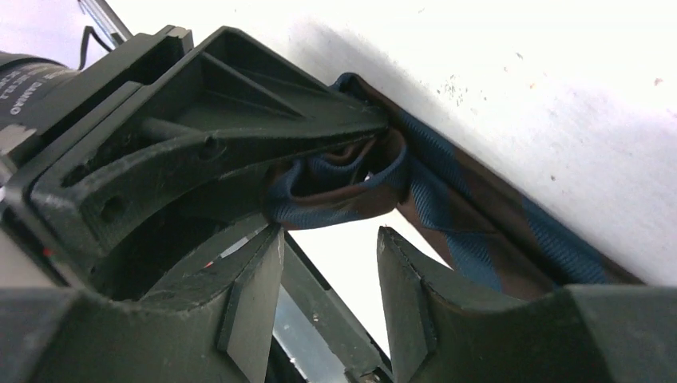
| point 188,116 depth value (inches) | 5.0 |
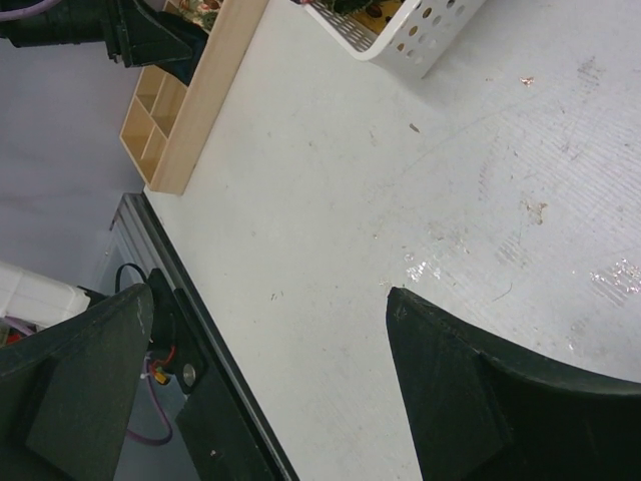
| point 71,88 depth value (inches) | 23.9 |
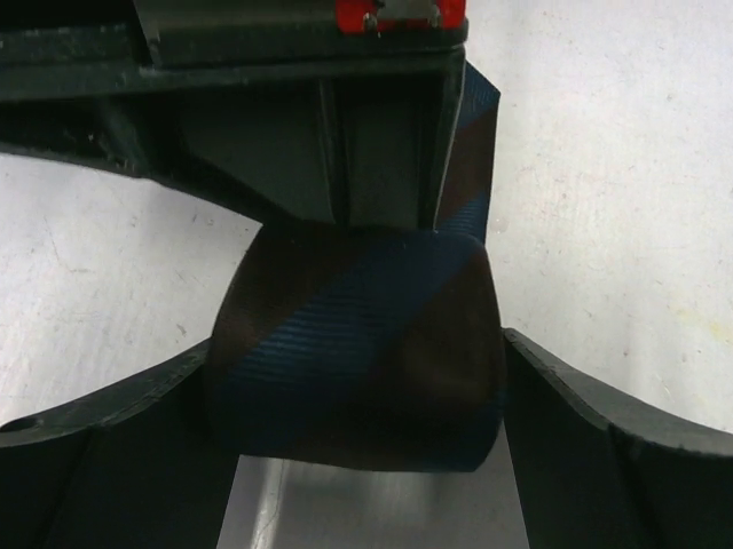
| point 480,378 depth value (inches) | 3.7 |
